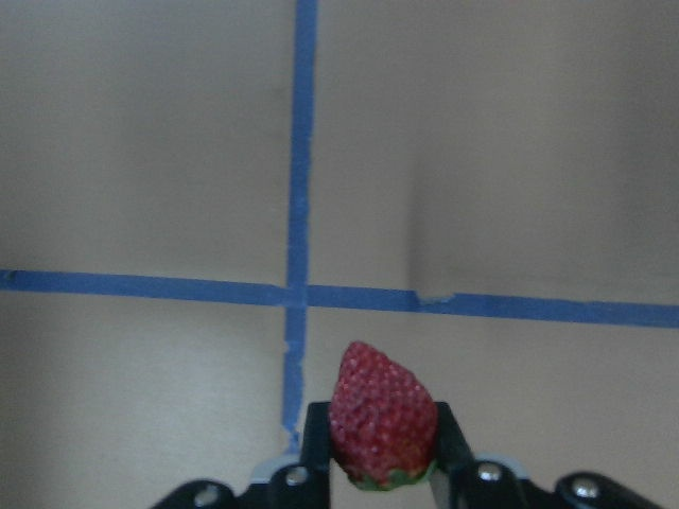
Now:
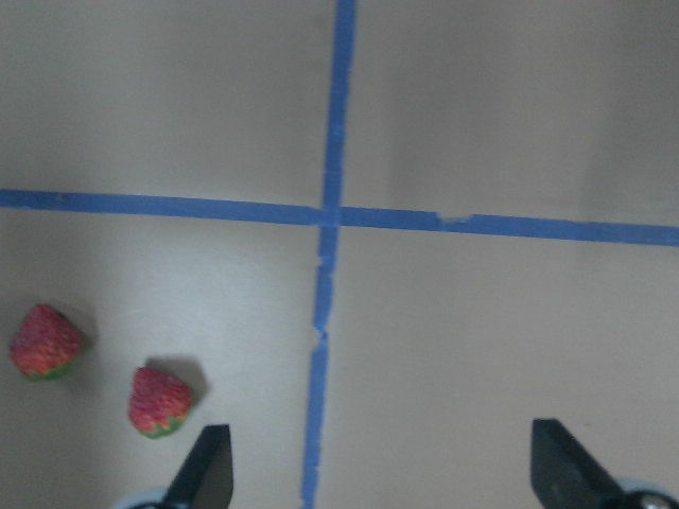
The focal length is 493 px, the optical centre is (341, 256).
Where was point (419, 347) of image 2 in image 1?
hidden
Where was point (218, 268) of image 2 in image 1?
[174, 356]
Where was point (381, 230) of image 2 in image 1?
[357, 311]
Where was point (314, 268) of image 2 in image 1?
[281, 356]
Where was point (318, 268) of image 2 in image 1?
[286, 356]
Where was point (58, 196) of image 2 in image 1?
[6, 276]
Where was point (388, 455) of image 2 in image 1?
out of view
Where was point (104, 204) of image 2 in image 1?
[54, 284]
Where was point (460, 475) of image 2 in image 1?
out of view
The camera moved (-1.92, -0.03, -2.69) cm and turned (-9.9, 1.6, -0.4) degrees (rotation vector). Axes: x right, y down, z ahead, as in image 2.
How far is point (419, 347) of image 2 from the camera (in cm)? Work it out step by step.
In image 1: hidden, so can't triangulate
Depth ~ 26.4 cm
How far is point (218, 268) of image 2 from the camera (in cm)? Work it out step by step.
In image 1: (174, 356)
Lens distortion: small
With the camera's turn undone = (174, 356) rotated by (9.9, -1.6, 0.4) degrees = (162, 269)
Parallax in x = 162 - 218 = -56 px
Pixels from centre = 162 - 341 = -179 px
Depth = (focal length * move right - pixels from centre * move ahead) / parallax = (493 * (-1.92) - (-179) * (-2.69)) / (-56) = (-946.56 - 481.51) / (-56) = -1428.07 / (-56) = 25.5 cm
